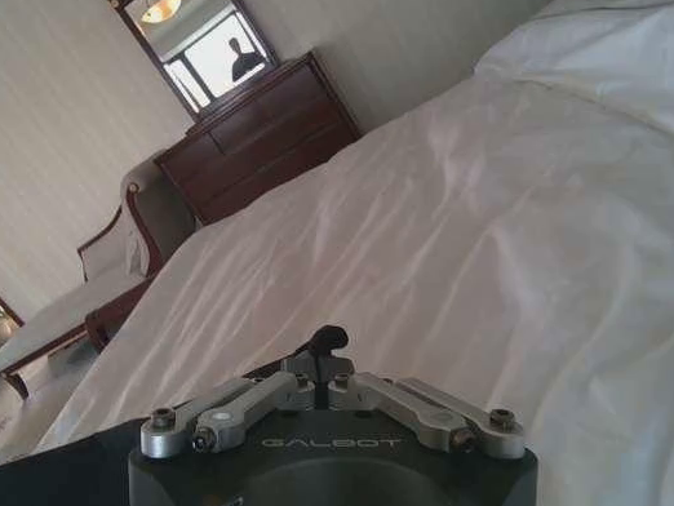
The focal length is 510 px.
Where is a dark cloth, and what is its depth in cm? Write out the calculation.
Location: (245, 62)
Edge pixels: (232, 71), (258, 53)
Size in pixels = √((258 − 232)² + (71 − 53)²) = 32 px
Physical size ≈ 19.9 cm
Distance = focal length × physical size / size in pixels = 510 × 19.9 / 32 = 317.2 cm
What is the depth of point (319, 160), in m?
3.009
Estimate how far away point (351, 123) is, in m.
2.925
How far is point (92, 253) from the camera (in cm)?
383.1
